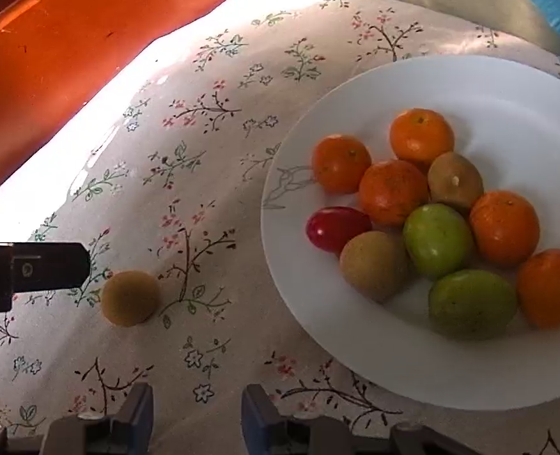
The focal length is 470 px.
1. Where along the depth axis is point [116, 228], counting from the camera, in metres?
0.276
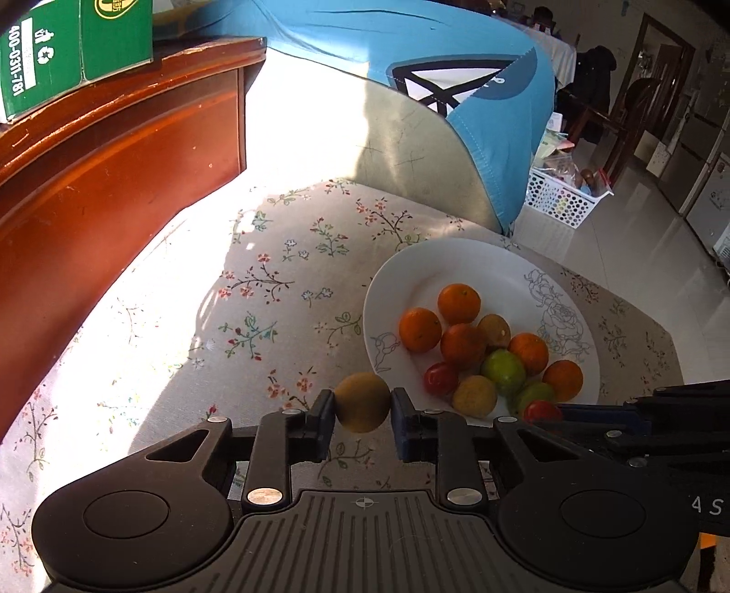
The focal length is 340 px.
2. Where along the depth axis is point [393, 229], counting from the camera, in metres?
0.317
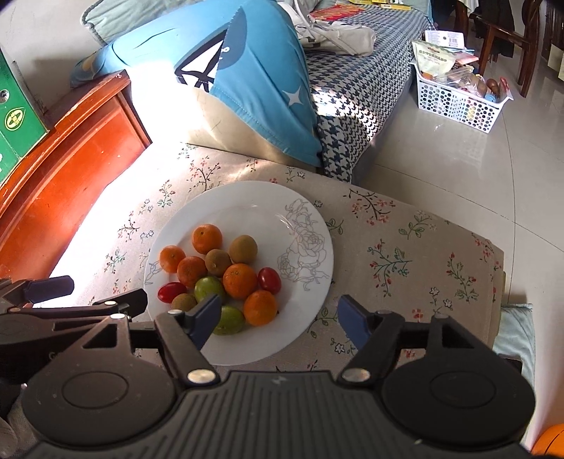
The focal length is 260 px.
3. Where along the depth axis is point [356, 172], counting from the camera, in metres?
0.484
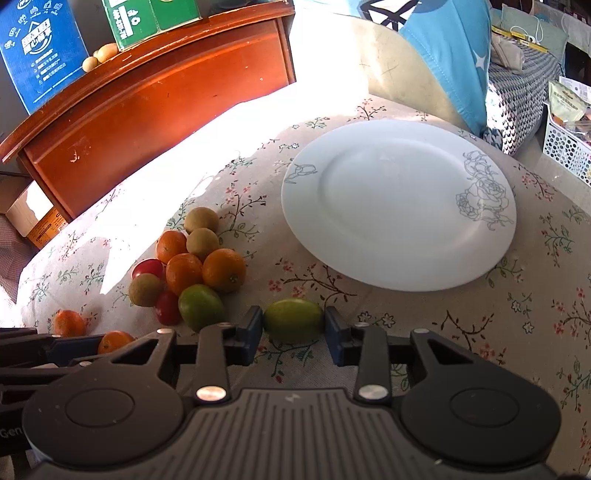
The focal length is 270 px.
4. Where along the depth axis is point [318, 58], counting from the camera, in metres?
0.364
